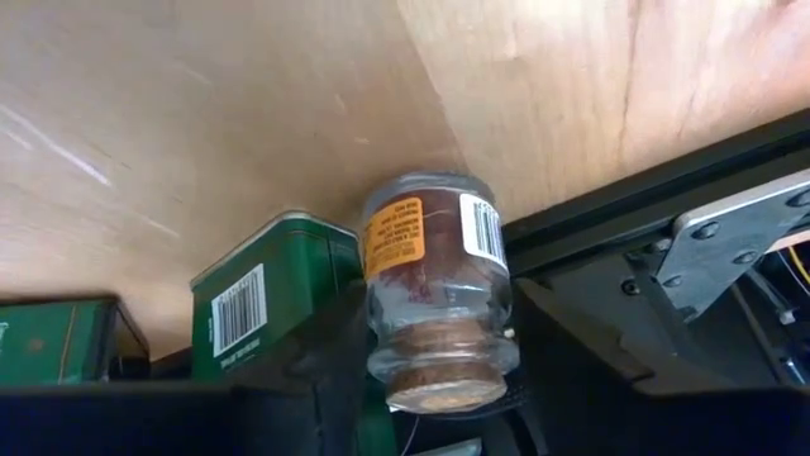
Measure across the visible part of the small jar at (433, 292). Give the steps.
True span: about 3.4 cm
Opposite edges: (369, 295), (509, 289)
Span in pixels = sqrt((509 - 369)^2 + (295 - 289)^2) = 140 px
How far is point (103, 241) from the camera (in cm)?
11.5
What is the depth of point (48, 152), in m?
0.088
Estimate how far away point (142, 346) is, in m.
0.171
